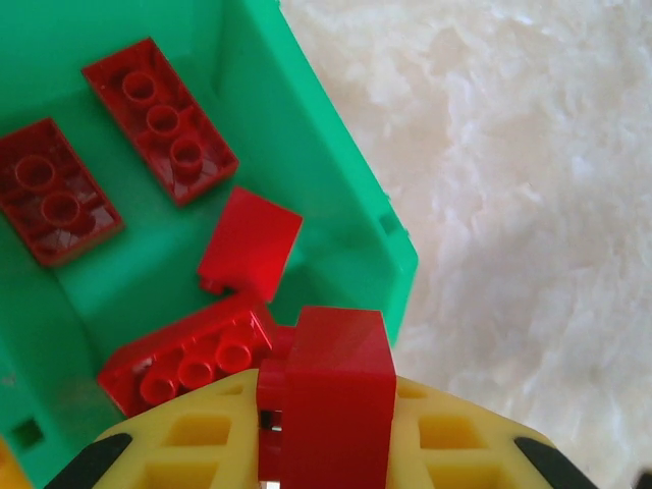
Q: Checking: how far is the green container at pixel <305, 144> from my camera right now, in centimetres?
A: 14.1 cm.
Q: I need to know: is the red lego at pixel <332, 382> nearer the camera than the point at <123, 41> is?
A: Yes.
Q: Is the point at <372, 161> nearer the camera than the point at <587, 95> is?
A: Yes.
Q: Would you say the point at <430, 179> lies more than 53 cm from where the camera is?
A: No.
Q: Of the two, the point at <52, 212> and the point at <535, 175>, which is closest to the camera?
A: The point at <52, 212>.
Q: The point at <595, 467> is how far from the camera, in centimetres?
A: 25.2 cm.
